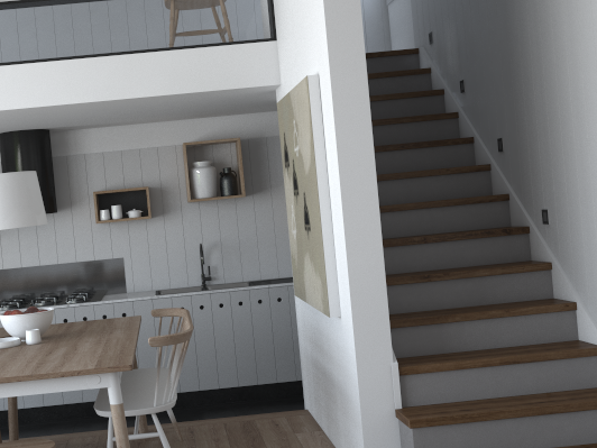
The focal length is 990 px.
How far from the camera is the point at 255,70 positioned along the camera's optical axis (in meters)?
6.43

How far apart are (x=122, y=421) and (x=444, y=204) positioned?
2.46m

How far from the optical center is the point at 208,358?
7.74 metres

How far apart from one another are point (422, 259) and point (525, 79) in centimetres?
114

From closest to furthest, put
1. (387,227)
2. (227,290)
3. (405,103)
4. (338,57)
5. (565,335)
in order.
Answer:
(338,57) → (565,335) → (387,227) → (405,103) → (227,290)

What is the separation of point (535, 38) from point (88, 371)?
2929 mm

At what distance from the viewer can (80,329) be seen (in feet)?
19.1

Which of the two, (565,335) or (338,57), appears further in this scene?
(565,335)

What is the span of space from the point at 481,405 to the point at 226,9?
315 cm

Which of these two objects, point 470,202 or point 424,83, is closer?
point 470,202

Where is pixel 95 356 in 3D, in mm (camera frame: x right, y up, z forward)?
(-963, -633, 4661)

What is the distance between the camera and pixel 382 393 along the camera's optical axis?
476 cm

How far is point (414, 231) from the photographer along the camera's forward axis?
592 centimetres

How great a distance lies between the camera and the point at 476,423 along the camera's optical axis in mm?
4557

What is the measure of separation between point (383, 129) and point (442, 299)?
170 centimetres

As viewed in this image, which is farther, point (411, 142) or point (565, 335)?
point (411, 142)

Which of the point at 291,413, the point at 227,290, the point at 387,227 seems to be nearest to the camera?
the point at 387,227

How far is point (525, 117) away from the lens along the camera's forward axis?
566cm

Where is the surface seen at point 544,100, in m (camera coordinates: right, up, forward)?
(1.28, 0.65, 5.37)

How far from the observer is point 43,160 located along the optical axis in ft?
25.4

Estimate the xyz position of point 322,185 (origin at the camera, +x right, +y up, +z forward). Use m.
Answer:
(0.12, 0.19, 5.02)

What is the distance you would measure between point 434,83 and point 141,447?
3308mm

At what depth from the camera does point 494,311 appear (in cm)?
512
